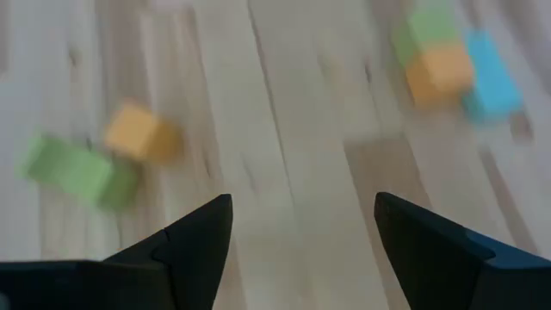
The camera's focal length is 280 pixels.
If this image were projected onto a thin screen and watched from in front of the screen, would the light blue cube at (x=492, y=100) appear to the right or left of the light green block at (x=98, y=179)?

right

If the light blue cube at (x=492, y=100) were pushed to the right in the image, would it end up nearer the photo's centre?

no

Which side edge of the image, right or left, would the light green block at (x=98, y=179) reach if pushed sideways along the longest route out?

right

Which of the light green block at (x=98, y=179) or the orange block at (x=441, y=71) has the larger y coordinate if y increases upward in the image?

the orange block

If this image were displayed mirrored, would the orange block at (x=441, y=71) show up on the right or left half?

left

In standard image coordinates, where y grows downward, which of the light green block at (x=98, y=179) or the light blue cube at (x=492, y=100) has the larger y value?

the light green block

